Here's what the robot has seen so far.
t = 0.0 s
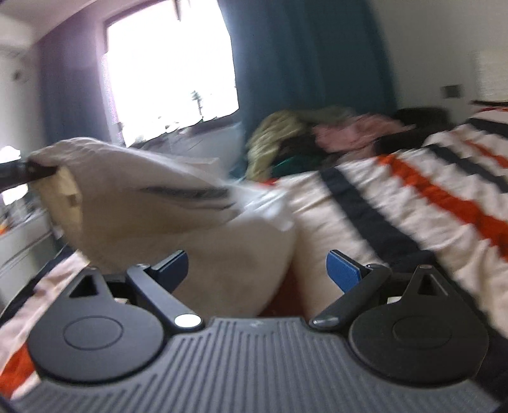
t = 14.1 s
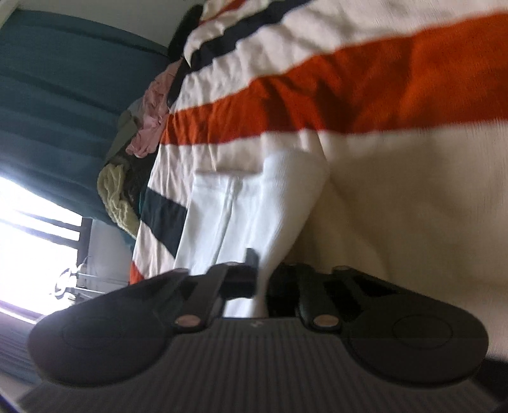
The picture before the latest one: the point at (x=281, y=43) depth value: 1.51 m
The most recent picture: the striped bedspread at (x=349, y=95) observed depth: 0.15 m
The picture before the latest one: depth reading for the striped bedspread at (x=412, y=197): 0.44 m
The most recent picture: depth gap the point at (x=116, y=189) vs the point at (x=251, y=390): 1.13 m
